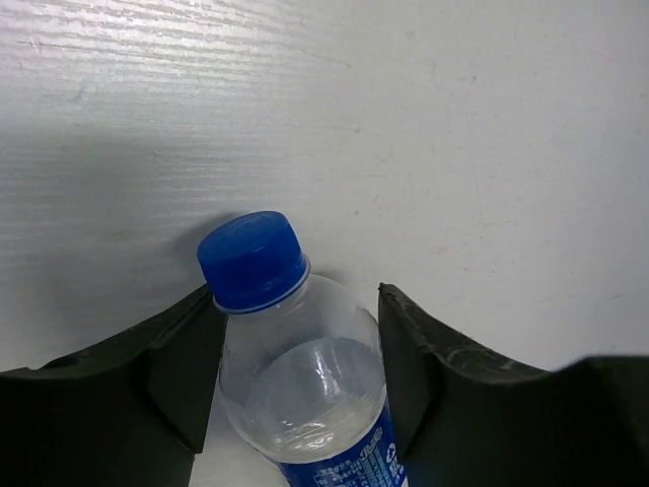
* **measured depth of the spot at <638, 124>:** 246 mm
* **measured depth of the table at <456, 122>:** 183 mm
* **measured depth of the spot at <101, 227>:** 131 mm
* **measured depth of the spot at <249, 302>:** 123 mm
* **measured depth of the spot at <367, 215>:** 176 mm
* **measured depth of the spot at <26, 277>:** 125 mm
